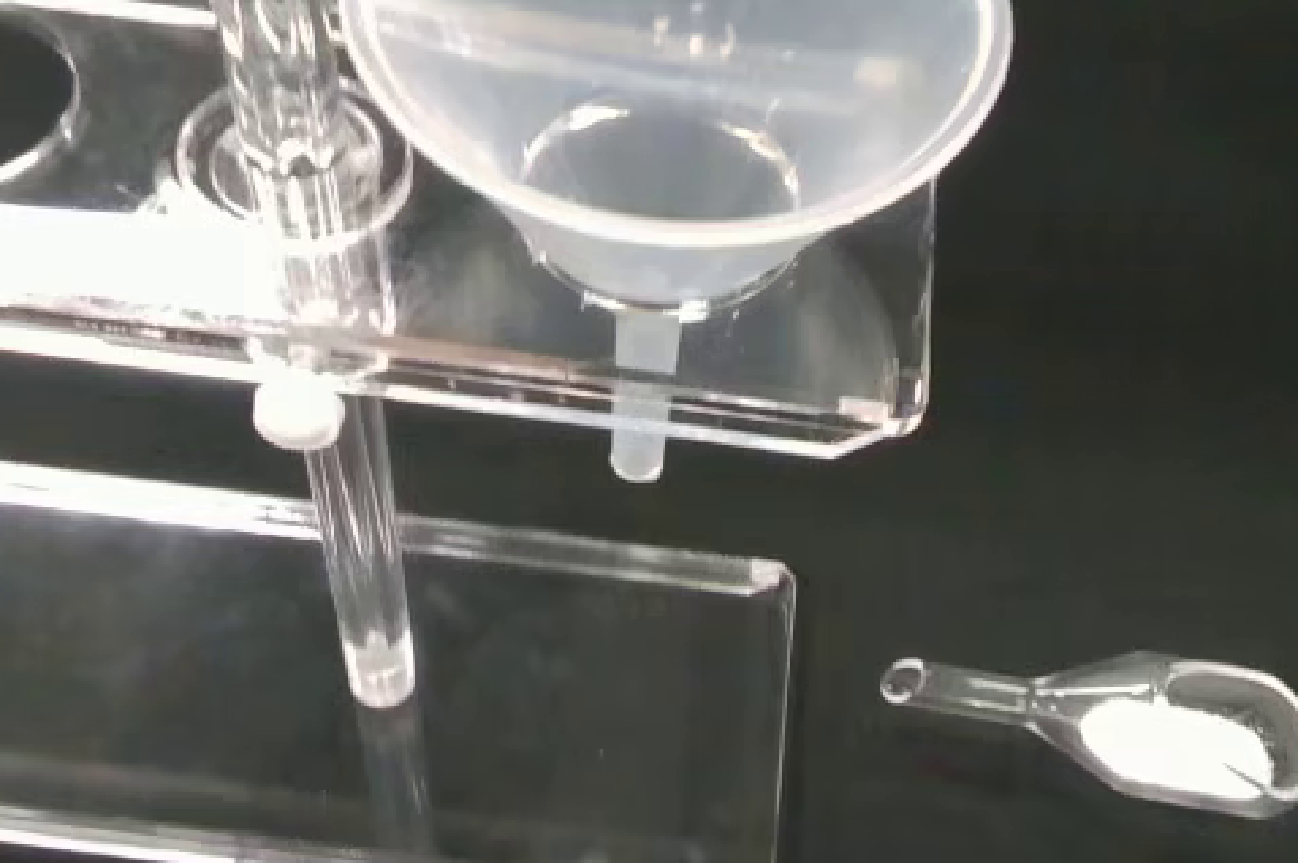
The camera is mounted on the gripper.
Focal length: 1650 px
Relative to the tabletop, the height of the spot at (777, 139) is 19.3cm.
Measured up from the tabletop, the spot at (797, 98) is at 19.8cm.
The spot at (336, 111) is 19.0cm above the tabletop.
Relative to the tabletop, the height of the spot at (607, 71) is 19.2cm.
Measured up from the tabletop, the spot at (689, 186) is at 18.6cm.
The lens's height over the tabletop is 37.2cm.
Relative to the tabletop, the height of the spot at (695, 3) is 20.0cm.
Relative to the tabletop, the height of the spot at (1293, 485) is 0.0cm.
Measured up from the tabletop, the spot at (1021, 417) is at 0.0cm.
